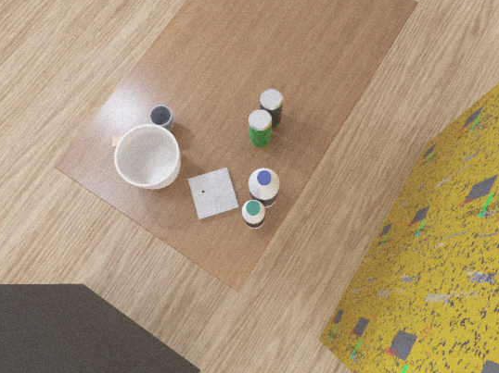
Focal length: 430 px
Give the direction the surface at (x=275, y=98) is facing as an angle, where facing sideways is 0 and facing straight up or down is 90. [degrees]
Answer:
89
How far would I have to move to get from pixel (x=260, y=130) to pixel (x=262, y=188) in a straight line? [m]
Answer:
0.14
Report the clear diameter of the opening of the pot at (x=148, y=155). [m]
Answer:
0.14
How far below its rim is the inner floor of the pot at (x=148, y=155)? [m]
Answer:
0.10
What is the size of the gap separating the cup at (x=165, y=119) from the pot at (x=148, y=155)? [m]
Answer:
0.01
